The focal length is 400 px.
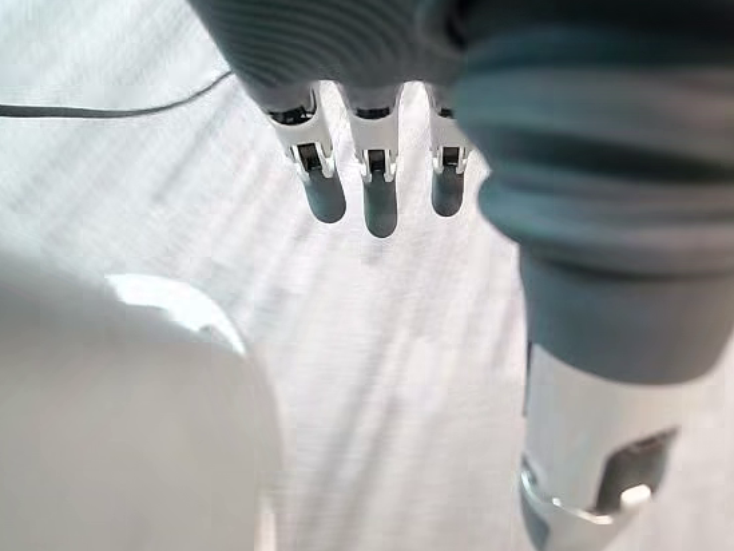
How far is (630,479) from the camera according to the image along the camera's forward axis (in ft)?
0.208

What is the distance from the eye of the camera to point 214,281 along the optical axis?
557mm

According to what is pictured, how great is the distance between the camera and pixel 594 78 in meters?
0.042

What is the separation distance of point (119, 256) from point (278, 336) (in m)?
0.218

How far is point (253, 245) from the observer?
1.938 ft

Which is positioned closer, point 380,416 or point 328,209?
point 328,209

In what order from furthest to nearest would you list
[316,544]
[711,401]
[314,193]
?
[711,401] > [316,544] > [314,193]

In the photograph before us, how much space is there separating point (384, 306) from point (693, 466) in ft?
2.719

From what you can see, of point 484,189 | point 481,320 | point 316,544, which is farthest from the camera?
point 481,320

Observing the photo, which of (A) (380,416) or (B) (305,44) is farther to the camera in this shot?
(A) (380,416)

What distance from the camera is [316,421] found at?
21.82 inches

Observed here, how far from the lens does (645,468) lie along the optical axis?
6.3cm

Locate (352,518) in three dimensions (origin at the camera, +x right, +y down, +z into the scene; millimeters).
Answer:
(-20, 331, 537)

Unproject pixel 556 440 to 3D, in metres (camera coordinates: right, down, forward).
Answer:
(0.033, 0.029, 0.067)

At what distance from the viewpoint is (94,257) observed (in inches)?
20.10

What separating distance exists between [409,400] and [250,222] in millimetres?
359

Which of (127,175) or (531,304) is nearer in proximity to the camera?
(531,304)

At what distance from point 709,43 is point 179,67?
0.713 meters

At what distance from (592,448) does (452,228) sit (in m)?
0.690

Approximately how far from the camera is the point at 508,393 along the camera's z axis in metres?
0.689

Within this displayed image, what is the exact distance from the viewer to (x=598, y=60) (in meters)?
0.041

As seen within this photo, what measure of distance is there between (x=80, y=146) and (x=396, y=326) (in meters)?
0.486

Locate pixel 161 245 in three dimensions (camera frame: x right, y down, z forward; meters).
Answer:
(-0.268, -0.038, 0.545)
